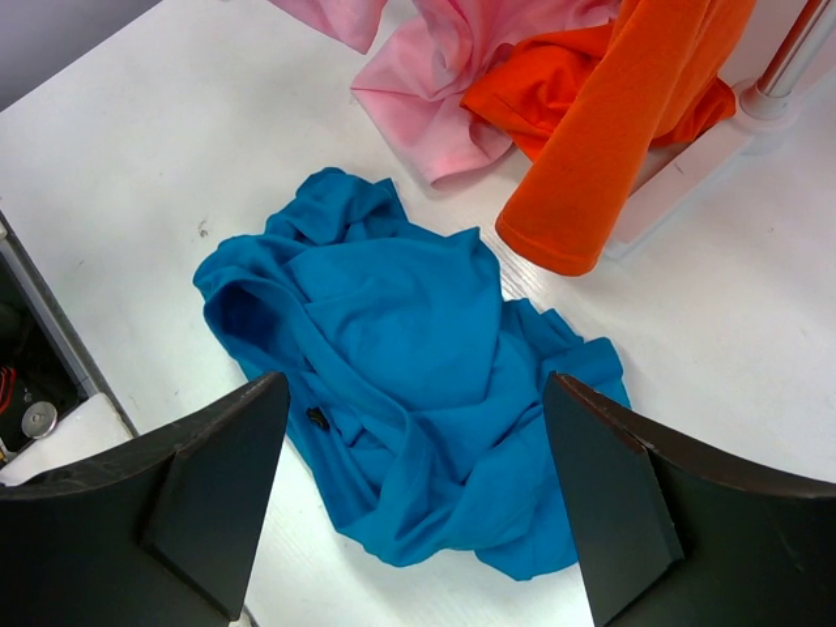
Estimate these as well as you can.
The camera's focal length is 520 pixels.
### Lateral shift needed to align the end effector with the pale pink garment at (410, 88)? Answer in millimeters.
left: 5 mm

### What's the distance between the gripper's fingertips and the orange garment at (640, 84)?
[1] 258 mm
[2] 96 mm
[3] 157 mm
3

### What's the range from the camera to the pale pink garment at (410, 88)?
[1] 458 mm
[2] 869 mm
1

